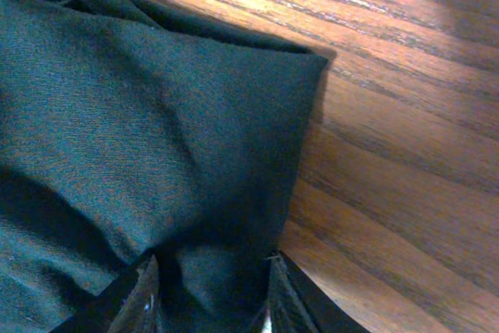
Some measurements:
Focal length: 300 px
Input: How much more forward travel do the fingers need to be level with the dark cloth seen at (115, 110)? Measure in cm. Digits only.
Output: 3
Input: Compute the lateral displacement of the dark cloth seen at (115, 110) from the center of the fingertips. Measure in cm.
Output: 3 left
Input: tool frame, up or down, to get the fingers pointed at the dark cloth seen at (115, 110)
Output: up
